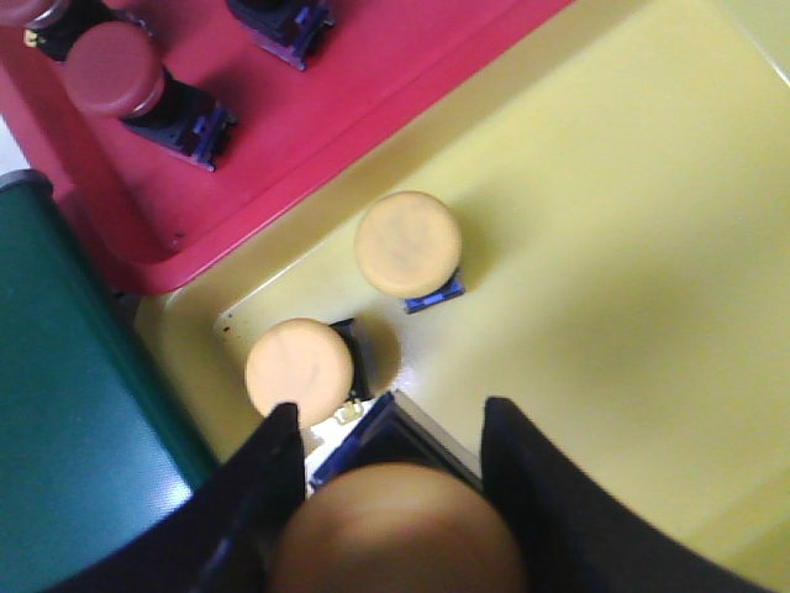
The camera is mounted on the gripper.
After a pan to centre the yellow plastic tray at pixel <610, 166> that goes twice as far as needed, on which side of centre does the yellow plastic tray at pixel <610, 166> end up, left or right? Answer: Left.
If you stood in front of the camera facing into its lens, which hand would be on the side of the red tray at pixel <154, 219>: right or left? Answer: Right.
